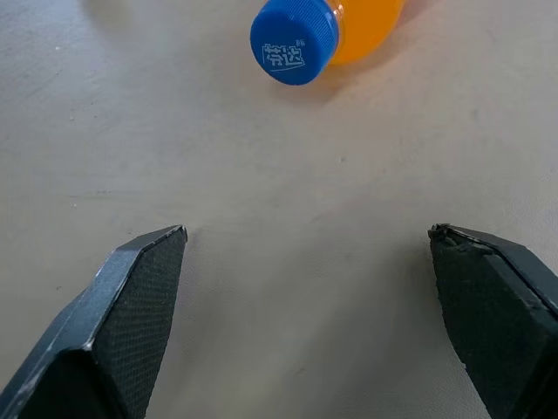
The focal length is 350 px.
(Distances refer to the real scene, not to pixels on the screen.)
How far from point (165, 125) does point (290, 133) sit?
0.052m

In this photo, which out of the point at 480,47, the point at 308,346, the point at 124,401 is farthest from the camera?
the point at 480,47

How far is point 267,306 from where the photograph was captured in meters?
0.101

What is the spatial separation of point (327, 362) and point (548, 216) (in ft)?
0.263

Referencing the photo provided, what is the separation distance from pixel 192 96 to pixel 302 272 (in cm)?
8.8

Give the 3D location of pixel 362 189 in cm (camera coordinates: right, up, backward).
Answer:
(2.9, 0.6, -11.4)

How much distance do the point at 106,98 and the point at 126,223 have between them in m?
0.067

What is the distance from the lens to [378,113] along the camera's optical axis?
0.416ft

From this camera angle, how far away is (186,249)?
11.2 centimetres

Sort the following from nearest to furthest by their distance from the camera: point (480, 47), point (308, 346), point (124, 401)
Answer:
point (124, 401)
point (308, 346)
point (480, 47)

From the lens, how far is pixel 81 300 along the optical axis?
63 millimetres

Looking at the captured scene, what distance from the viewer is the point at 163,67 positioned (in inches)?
6.08

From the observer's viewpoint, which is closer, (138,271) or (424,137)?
(138,271)

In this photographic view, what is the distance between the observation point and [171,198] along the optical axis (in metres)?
0.123

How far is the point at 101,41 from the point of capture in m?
0.172

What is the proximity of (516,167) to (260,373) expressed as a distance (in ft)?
0.339

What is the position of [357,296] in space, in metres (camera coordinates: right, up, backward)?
(0.024, -0.025, -0.099)

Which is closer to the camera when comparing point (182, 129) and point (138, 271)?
point (138, 271)

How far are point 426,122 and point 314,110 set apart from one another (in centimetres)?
4.1

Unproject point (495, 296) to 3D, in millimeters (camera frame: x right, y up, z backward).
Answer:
(44, -17, -67)

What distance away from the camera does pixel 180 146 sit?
0.133m

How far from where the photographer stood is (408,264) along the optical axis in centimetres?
10.2

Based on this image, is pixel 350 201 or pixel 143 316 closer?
pixel 143 316
